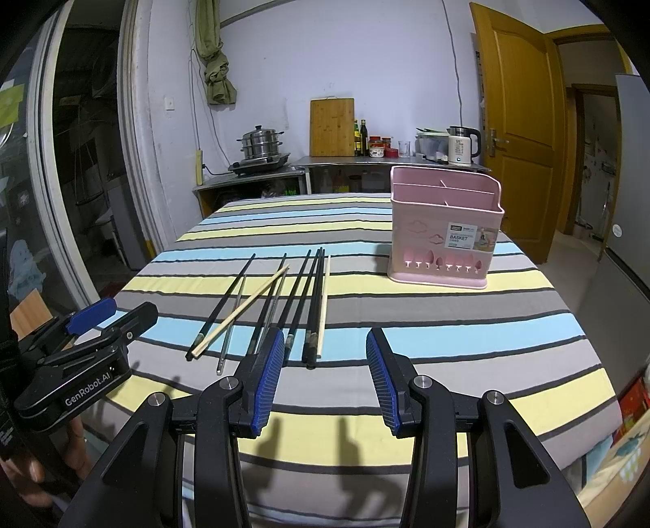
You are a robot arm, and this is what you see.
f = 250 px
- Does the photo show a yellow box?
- no
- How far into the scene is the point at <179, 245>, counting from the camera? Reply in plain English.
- I'd say 50.2cm.
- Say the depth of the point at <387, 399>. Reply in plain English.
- Somewhere near 7.5cm.
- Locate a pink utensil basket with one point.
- <443, 231>
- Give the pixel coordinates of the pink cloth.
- This photo doesn't show any pink cloth.
